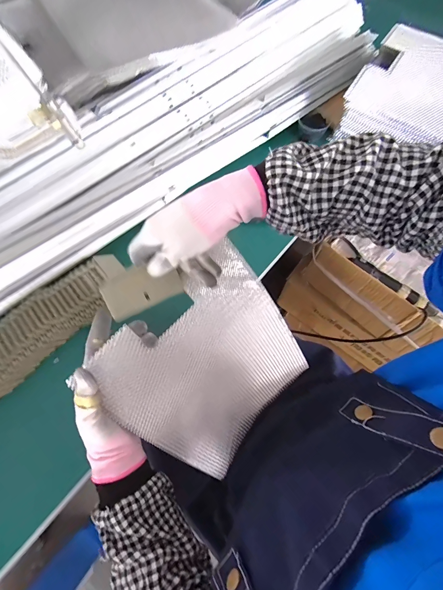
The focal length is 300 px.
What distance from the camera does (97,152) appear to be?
19.55 inches

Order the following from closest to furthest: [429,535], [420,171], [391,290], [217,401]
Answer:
[429,535] → [420,171] → [217,401] → [391,290]

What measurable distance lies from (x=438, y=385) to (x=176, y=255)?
263 mm

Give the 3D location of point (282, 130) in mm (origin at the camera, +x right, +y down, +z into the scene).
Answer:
(127, -347, 626)

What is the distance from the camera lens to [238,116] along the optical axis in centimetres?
57.5

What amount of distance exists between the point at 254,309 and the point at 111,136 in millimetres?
380

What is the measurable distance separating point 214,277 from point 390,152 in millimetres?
213

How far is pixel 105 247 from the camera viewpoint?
0.53 meters

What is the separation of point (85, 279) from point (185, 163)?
0.911 feet

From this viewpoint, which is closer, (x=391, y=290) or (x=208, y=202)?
(x=208, y=202)

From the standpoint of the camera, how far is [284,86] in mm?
603

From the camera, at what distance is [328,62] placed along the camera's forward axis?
638 millimetres

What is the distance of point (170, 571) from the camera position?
0.33m

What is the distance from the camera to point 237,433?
51.4cm

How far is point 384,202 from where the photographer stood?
0.29 m

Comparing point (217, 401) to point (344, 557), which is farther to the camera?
point (217, 401)

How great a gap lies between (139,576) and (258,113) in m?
0.73

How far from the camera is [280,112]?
61.3 centimetres

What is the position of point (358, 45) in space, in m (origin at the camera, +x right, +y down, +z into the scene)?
(0.306, -0.558, 0.664)

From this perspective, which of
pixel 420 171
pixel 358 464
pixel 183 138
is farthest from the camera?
pixel 183 138

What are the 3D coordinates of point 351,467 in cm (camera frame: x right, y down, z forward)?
(10.7, 14.2, 24.4)

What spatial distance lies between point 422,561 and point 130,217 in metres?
0.55

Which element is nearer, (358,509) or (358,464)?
(358,509)
